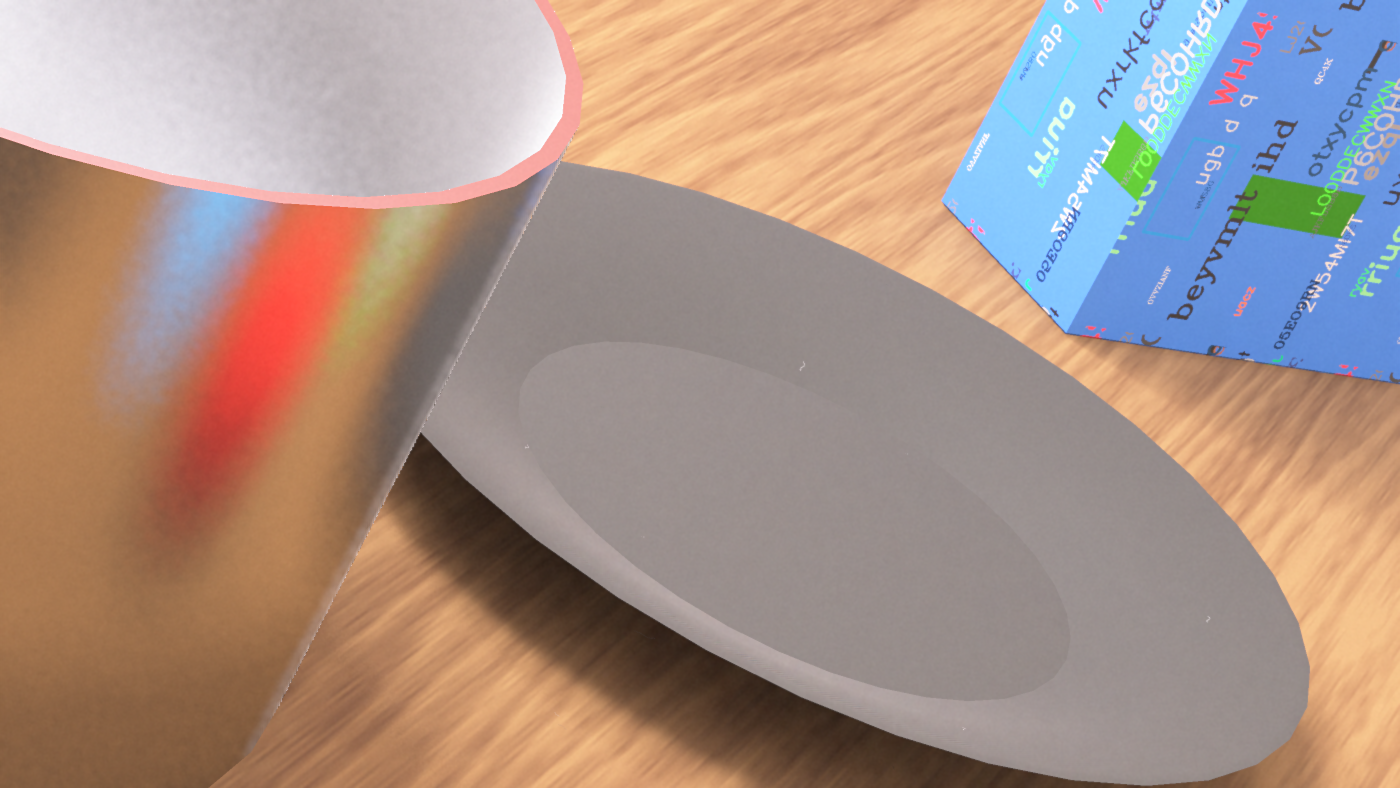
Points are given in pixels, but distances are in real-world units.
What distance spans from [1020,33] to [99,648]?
60.3cm

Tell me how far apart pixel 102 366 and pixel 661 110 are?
43.6 centimetres

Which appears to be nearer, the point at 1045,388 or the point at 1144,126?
the point at 1045,388

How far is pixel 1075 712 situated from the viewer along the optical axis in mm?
837

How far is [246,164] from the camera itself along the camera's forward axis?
77.4 centimetres

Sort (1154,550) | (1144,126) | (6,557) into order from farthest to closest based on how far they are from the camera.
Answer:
(1144,126)
(1154,550)
(6,557)

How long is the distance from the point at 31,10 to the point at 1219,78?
320 mm

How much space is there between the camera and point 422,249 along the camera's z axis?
0.637 m

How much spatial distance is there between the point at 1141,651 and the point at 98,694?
0.924 feet

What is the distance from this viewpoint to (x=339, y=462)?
65.9 cm

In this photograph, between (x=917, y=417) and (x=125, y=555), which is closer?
(x=125, y=555)

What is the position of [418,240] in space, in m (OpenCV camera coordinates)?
(-0.040, -0.022, 0.635)

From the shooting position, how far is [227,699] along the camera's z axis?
68.0cm

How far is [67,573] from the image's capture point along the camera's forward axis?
0.632 m

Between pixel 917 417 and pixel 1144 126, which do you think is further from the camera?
pixel 1144 126

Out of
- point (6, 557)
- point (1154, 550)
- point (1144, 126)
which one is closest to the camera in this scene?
point (6, 557)

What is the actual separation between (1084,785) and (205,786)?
0.667ft

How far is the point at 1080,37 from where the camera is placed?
1.033 m

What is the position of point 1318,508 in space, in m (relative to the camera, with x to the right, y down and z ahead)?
(0.140, 0.026, 1.004)

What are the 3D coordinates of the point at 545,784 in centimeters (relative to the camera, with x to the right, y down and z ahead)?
(-2.6, 6.6, 74.4)

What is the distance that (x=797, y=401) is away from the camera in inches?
36.09

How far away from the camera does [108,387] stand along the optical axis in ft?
2.018

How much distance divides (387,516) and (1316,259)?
1.076 feet
